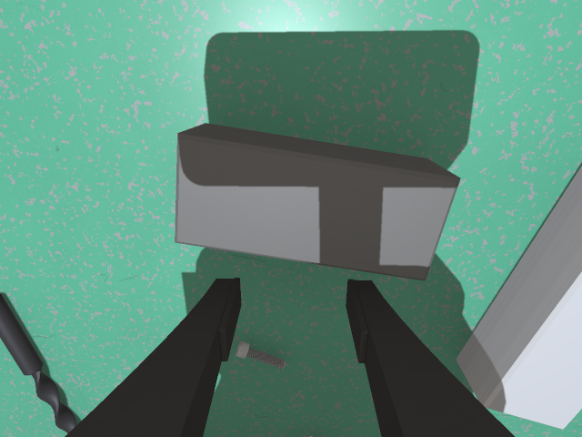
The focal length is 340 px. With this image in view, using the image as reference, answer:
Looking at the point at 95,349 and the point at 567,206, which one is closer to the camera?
the point at 567,206

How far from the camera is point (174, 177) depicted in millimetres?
118

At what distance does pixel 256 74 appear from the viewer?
0.105 m

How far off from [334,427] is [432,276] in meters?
0.089

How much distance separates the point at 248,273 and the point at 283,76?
0.072 metres

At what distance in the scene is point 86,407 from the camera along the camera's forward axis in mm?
162

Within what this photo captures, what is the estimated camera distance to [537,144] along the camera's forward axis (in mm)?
109

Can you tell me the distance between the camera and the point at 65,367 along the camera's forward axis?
15.3 centimetres

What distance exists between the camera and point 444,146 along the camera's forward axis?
0.110 m

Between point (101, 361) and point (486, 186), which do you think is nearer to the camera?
point (486, 186)

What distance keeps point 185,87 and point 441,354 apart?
0.142 meters

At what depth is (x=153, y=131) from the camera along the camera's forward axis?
0.369 ft

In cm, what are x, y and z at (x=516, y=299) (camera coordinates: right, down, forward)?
(8.0, 2.8, 11.9)

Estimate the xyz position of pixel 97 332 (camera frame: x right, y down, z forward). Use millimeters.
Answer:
(-83, 49, 145)

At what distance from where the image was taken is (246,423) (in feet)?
0.528

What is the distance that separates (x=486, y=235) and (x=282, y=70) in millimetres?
91

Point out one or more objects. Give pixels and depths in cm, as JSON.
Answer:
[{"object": "bolt", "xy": [258, 355], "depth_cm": 14.0}, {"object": "block", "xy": [310, 200], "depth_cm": 9.0}]
